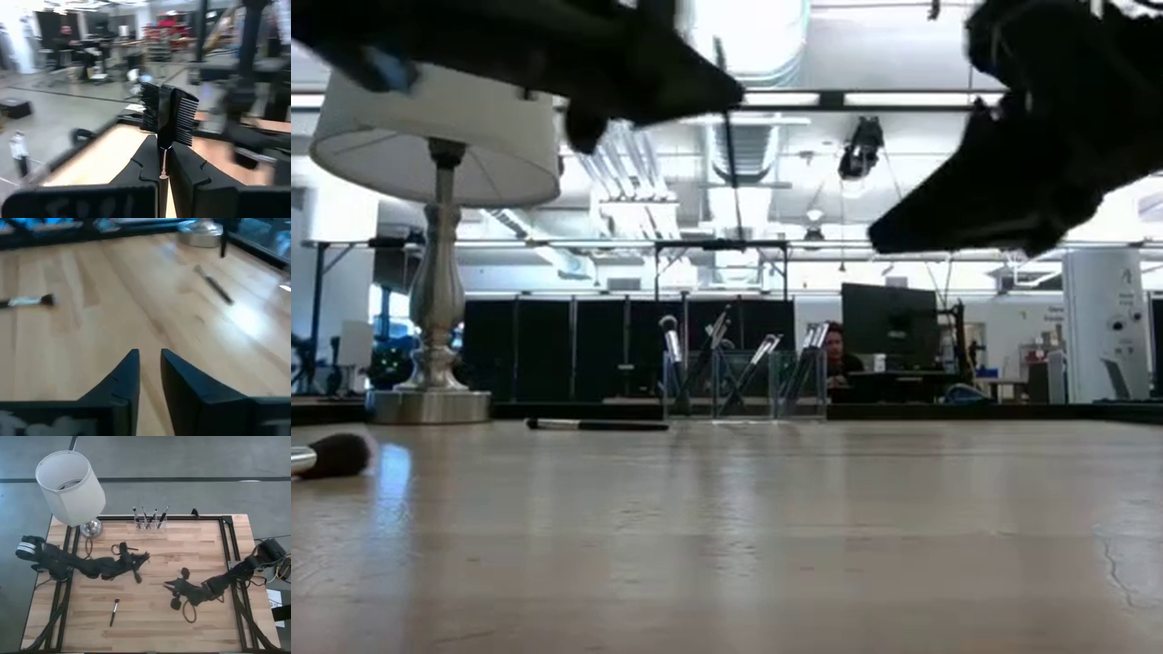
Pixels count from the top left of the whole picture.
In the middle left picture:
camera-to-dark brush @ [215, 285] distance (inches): 15.1
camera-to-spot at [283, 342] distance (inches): 11.2
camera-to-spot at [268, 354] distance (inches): 10.5
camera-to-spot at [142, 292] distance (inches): 13.9
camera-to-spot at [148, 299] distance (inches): 13.3
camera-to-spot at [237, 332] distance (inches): 11.5
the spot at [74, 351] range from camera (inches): 9.6
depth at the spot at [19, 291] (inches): 13.0
